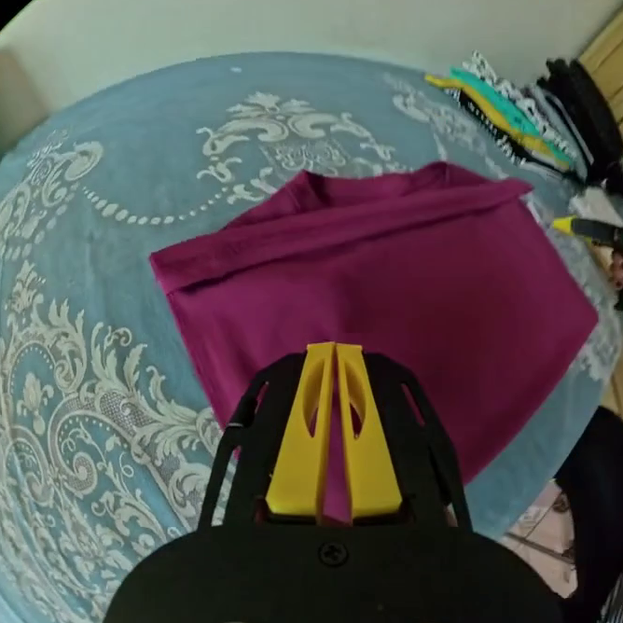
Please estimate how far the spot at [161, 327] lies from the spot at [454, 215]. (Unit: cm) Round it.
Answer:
roughly 35 centimeters
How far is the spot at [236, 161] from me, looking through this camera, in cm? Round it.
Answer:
The depth is 29 centimeters.
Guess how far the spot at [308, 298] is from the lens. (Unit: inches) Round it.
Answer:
Maybe 8 inches.
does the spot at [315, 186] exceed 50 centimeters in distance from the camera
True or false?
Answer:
false
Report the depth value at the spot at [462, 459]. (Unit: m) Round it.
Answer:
Looks like 0.18 meters.
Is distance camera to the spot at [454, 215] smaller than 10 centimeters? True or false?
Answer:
false
